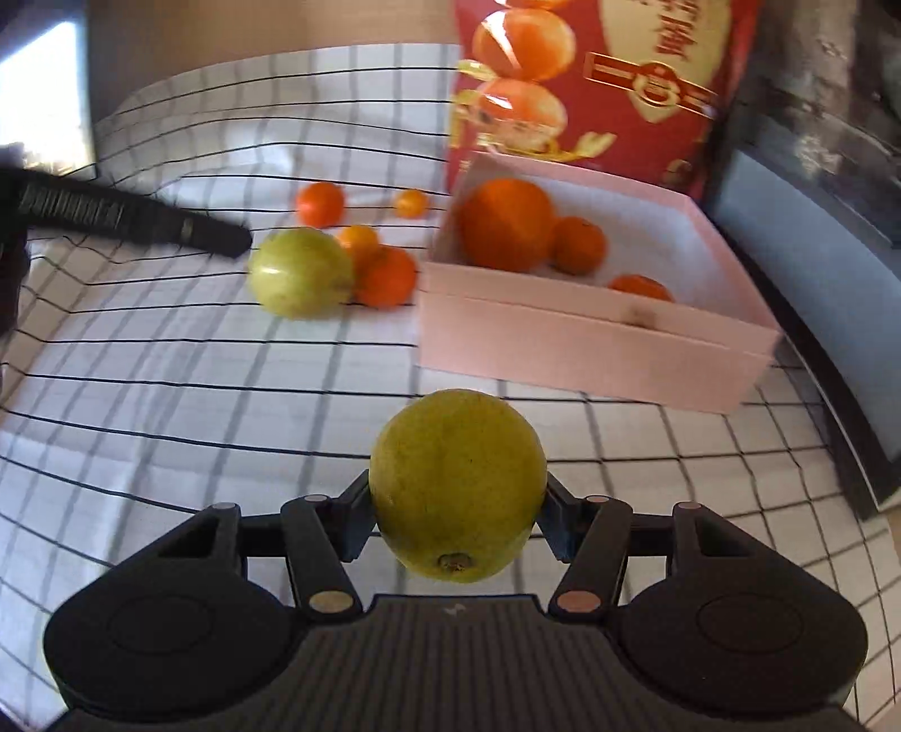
Imagine walking toward the camera from a point far beyond both objects along its line of sight. Which would you reach first, the green fruit at (x=458, y=468) or the tiny orange fruit at (x=386, y=283)?
the tiny orange fruit
Comparing closeness to the camera, which of these claims is accurate: the big orange at (x=505, y=222) is nearer or the green fruit at (x=458, y=468) is nearer?
the green fruit is nearer
